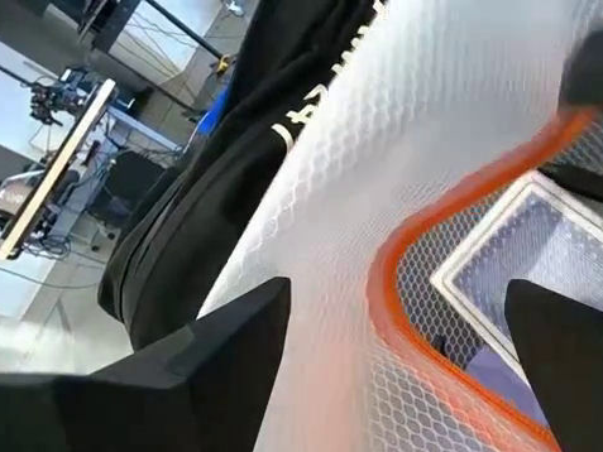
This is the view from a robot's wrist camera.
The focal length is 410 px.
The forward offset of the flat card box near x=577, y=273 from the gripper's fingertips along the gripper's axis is 7.2 cm.
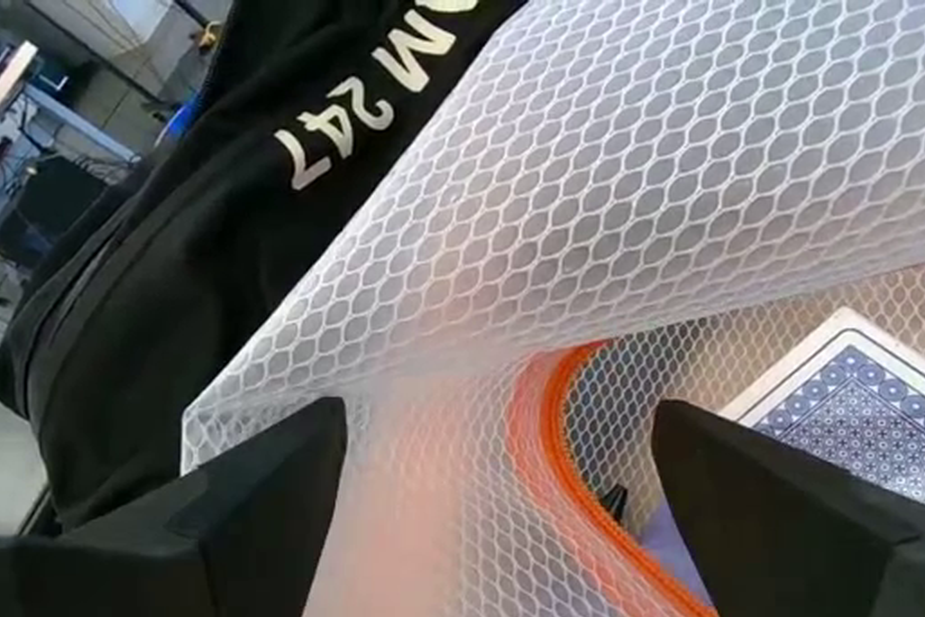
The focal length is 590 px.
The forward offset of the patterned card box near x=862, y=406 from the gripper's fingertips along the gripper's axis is 4.9 cm.
